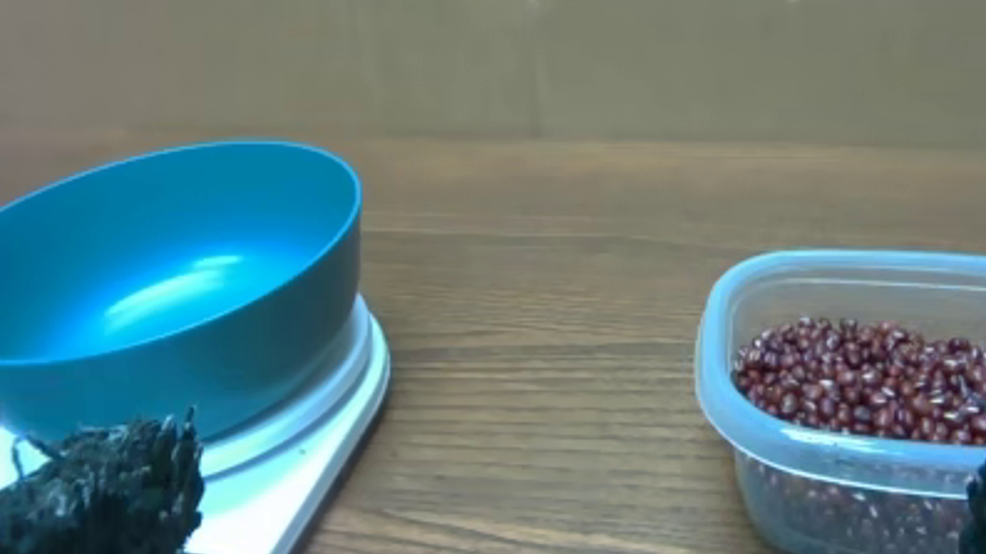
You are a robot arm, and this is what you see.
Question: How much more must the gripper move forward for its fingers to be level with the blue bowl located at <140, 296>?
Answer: approx. 0.250 meters

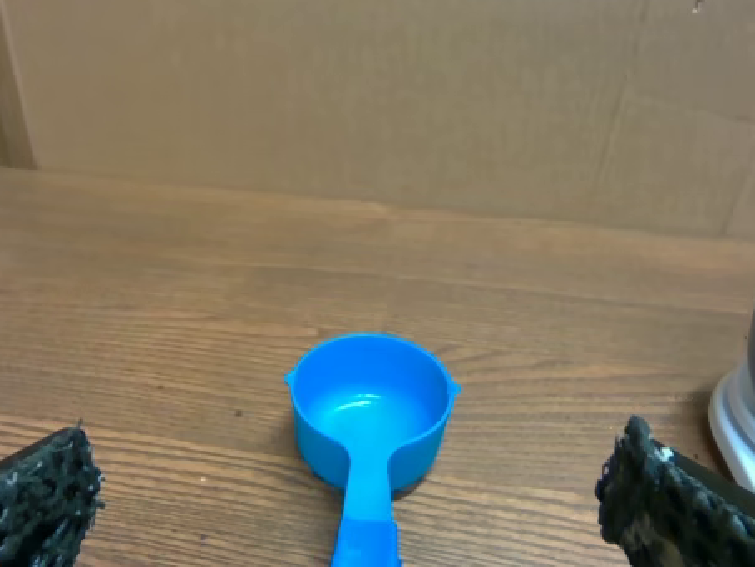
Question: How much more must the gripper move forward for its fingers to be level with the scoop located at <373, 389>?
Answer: approx. 0.198 meters

